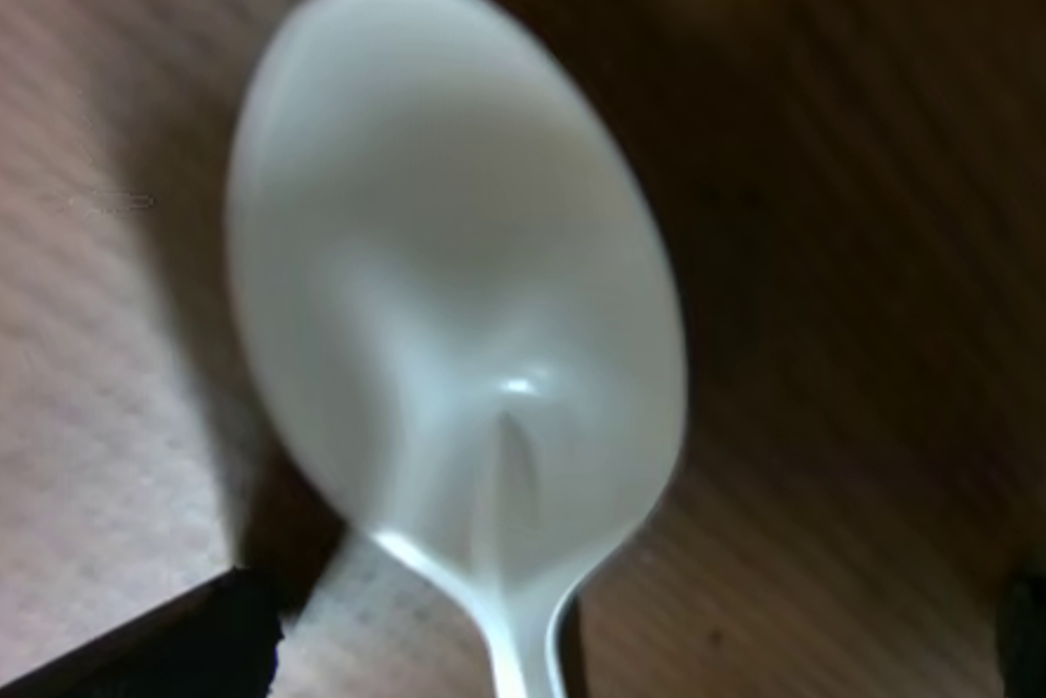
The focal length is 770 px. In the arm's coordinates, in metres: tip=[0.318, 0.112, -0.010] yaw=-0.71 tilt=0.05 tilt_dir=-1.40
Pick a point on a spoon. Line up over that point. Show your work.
Spoon: at (458, 307)
Going straight down, the gripper lands at: (620, 601)
Error right in the picture ≈ -0.015 m
Error up in the picture ≈ 0.044 m
Picture right, in the arm's axes = (cos(yaw), sin(yaw)) = (cos(-0.71), sin(-0.71)) = (0.758, -0.652)
Picture up, in the arm's axes = (-sin(yaw), cos(yaw)) = (0.652, 0.758)
Move = error right * picture right + error up * picture up = -0.015 * (0.758, -0.652) + 0.044 * (0.652, 0.758) = (0.017, 0.043) m
New position = tip + move = (0.318, 0.112) + (0.017, 0.043) = (0.335, 0.155) m
Length of the move = sqrt(0.017^2 + 0.043^2) = 0.046 m
Lined up to begin with (within 0.02 m)? 0.046 >= 0.02, so no
